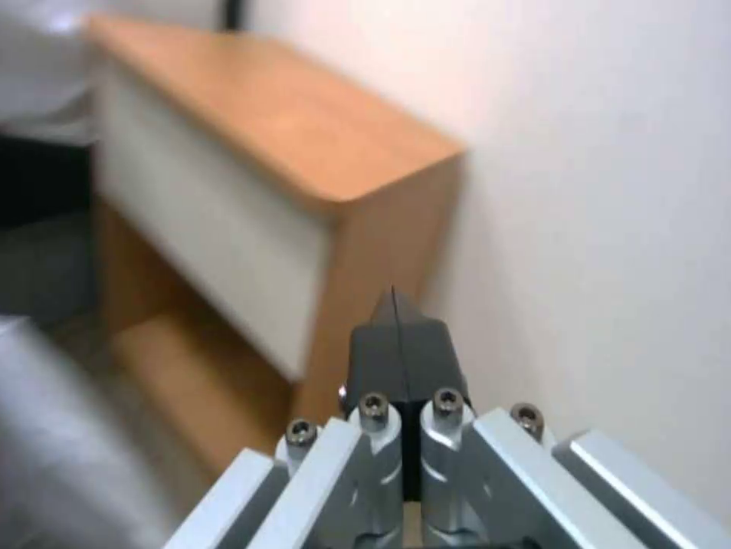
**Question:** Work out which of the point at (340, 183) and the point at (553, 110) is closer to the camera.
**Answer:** The point at (340, 183).

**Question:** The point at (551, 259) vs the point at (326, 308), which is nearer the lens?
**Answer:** The point at (326, 308).

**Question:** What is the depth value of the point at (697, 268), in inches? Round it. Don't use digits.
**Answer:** Eighteen inches.

